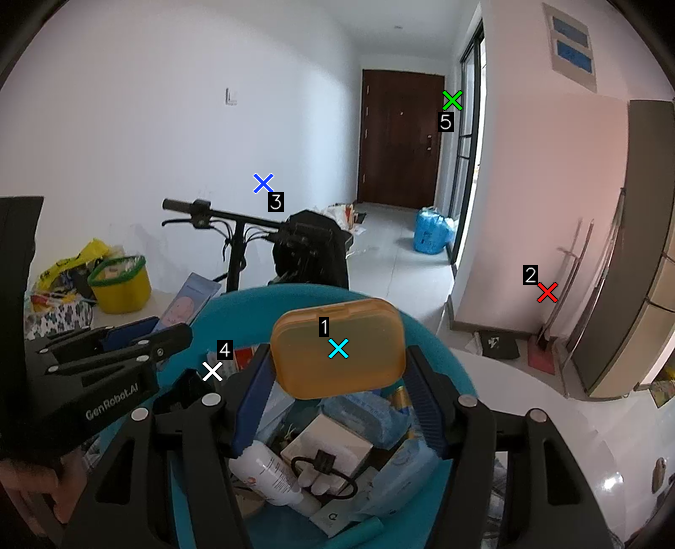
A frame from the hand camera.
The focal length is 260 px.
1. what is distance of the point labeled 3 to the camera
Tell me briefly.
144.9 cm or so.
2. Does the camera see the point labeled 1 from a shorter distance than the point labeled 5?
Yes.
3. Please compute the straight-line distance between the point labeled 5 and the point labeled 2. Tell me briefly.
approx 242.8 cm
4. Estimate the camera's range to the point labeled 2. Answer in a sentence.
I'd estimate 116.2 cm.
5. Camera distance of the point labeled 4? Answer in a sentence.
The depth is 26.6 cm.
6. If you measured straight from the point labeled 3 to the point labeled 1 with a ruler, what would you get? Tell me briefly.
Around 154.8 cm, point to point.
